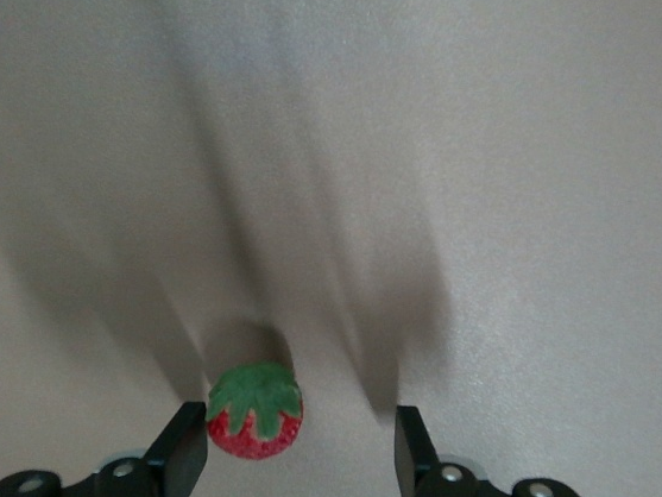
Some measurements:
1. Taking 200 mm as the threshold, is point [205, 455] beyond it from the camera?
no
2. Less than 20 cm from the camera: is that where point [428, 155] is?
yes
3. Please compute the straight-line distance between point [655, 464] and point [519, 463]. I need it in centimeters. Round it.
5 cm
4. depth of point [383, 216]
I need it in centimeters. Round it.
15 cm
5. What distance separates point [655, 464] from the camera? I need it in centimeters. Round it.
16 cm
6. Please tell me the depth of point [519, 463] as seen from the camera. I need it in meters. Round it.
0.16 m
